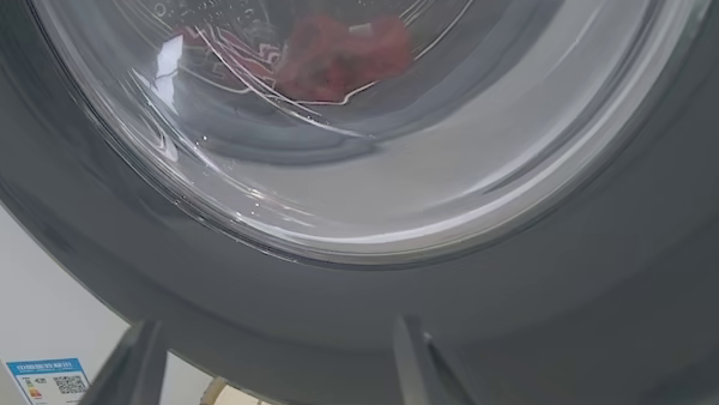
Quick one: depth of the spot at <11, 298>? Answer: Approximately 419 mm
Of the spot at <23, 255> and the spot at <76, 367>, is the latter farther from the camera? Answer: Yes
distance camera the spot at <26, 319> Answer: Approximately 432 mm
